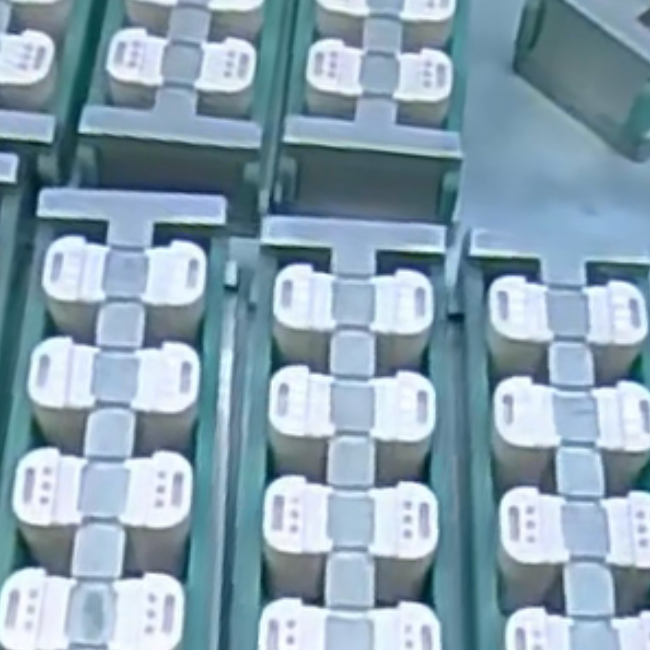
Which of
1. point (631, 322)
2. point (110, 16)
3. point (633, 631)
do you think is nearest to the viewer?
point (633, 631)

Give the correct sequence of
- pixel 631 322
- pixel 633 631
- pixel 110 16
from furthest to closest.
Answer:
pixel 110 16, pixel 631 322, pixel 633 631

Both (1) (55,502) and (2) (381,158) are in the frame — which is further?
(2) (381,158)

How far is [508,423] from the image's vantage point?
37.5cm

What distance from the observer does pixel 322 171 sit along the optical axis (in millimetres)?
432

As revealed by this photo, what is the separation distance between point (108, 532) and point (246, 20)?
0.585 ft

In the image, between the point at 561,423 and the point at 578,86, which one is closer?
the point at 561,423

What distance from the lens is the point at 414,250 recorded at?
0.408m

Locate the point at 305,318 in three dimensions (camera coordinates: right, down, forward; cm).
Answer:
(-0.5, -0.2, 39.0)

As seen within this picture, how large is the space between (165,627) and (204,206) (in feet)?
0.424

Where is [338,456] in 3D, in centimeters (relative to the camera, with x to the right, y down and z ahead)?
(0.3, 3.4, 37.0)

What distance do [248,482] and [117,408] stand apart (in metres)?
0.039

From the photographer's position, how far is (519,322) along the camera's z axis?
0.392 m

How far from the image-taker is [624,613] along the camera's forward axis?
0.350 metres

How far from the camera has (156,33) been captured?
44.2cm

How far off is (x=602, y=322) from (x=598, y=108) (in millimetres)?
116

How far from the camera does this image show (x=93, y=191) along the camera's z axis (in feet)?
1.347

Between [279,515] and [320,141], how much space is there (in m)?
0.127

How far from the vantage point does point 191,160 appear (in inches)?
16.77

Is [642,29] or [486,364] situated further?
[642,29]

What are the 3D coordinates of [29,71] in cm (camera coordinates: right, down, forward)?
(-8.9, -7.6, 43.3)

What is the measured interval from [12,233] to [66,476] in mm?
85

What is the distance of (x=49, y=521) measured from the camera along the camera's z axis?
0.352 meters
